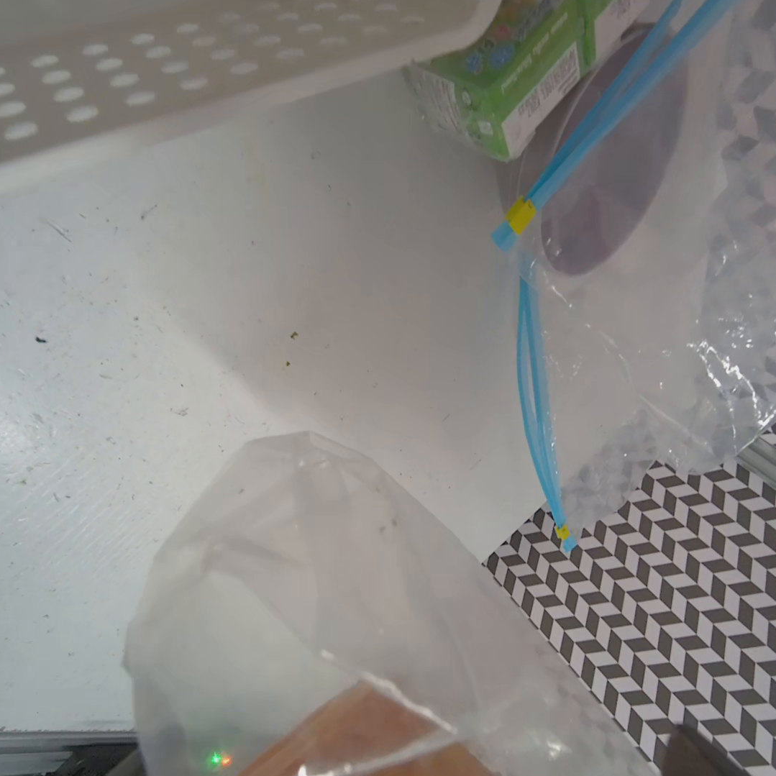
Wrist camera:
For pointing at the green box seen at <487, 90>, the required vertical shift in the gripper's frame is up.
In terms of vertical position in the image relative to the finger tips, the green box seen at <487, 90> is further up.
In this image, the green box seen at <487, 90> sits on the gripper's right.
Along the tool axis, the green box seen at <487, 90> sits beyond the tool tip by 17.0cm.
